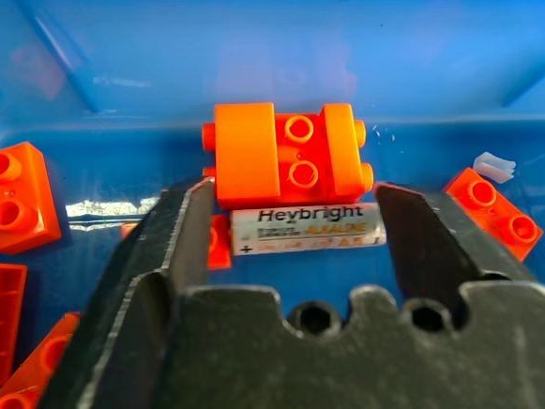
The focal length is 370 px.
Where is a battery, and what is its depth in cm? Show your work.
Position in the image: (308, 227)
Endpoints: (305, 206), (308, 250)
Size in the image = sqrt((308 - 305)^2 + (250 - 206)^2) = 44 px
Real size: about 1.4 cm
Distance = focal length * real size / size in the image = 370 * 1.4 / 44 = 11.8 cm
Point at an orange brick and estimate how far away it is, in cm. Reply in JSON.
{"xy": [289, 152], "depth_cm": 11.5}
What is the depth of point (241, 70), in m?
0.106
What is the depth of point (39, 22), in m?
0.087
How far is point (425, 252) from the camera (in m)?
0.082
